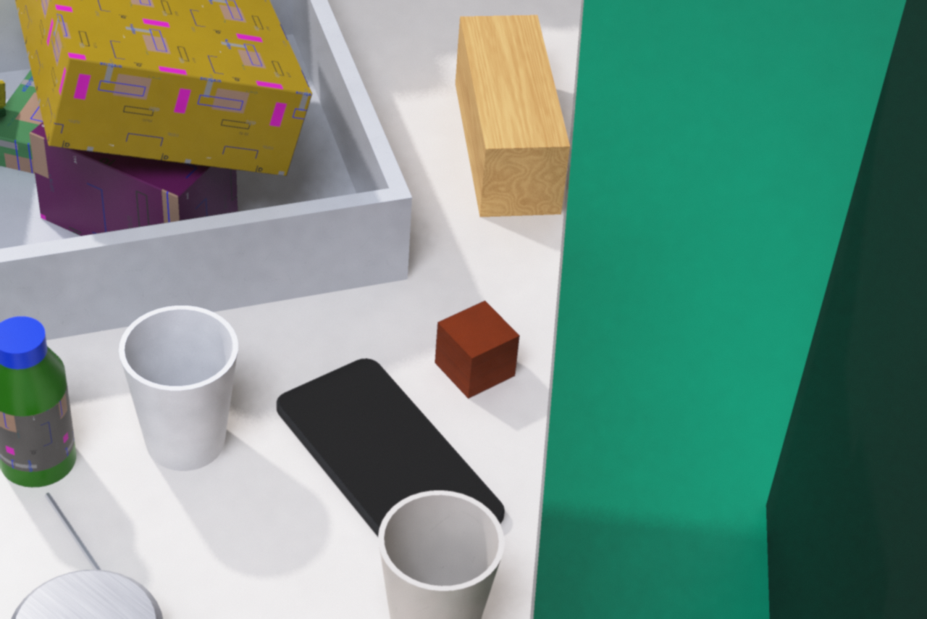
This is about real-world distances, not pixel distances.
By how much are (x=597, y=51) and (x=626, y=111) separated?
139mm

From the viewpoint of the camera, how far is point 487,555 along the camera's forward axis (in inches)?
40.19

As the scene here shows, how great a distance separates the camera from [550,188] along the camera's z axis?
130.1 centimetres

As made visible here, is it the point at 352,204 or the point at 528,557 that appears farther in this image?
the point at 352,204

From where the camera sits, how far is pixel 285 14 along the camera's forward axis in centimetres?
143.3

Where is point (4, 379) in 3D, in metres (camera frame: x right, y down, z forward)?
(-0.265, 0.040, 1.056)

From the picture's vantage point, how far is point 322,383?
3.861 feet

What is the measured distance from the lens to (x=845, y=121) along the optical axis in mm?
2539

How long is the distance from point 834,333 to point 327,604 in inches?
31.73

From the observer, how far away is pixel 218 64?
117.3cm

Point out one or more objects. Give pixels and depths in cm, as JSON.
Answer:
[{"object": "block", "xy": [510, 116], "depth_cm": 129.5}, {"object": "cup", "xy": [180, 360], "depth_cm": 113.3}]

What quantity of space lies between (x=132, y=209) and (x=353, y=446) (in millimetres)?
229

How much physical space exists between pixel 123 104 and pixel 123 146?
0.03m

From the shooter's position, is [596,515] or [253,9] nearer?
[253,9]

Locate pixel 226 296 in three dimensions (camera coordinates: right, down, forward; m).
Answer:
(-0.158, -0.008, 1.222)

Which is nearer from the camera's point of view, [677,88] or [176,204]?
[176,204]

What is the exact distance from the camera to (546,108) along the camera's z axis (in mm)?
1304

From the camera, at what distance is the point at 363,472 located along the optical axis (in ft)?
3.69
